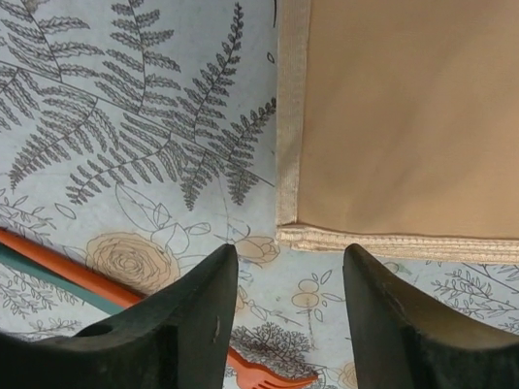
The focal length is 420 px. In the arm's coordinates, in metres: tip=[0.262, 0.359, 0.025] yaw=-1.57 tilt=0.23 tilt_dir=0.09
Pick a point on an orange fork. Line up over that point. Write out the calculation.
Orange fork: pixel (261, 382)
Where the gripper would land: (291, 217)
Gap right in the image ≈ -0.015 m
Gap up in the image ≈ -0.100 m
Image right, in the arm's axes = (cos(yaw), sin(yaw)) = (cos(-1.57), sin(-1.57)) = (0.001, -1.000)
Image up, in the arm's axes = (-sin(yaw), cos(yaw)) = (1.000, 0.001)
Move = gap right × image right + gap up × image up = -0.015 × (0.001, -1.000) + (-0.100) × (1.000, 0.001) = (-0.100, 0.015) m
Goal = tip + move = (0.262, 0.359) + (-0.100, 0.015) = (0.162, 0.374) m
Length of the move = √((-0.100)² + 0.015²) = 0.101 m
Lined up before moving (within 0.02 m)? 0.101 ≥ 0.02, so no
